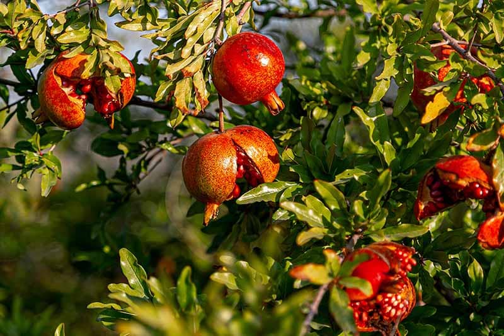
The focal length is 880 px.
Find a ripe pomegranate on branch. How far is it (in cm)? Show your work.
Pixel: (78, 92)
Opposite edges: (39, 94), (133, 91)
Size in the image = sqrt((133 - 39)^2 + (94 - 91)^2) = 94 px
True size: about 9.4 cm
Distance from the camera = focal length * true size / size in the image = 880 * 9.4 / 94 = 88.0 cm
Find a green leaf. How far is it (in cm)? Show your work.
Pixel: (264, 192)
Opposite edges: (236, 202), (297, 183)
Size in the image = sqrt((297 - 236)^2 + (202 - 183)^2) = 64 px
True size: about 6.1 cm
Distance from the camera = focal length * true size / size in the image = 880 * 6.1 / 64 = 83.9 cm
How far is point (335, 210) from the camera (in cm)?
76.7
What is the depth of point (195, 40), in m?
0.855
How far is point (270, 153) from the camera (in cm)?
85.0
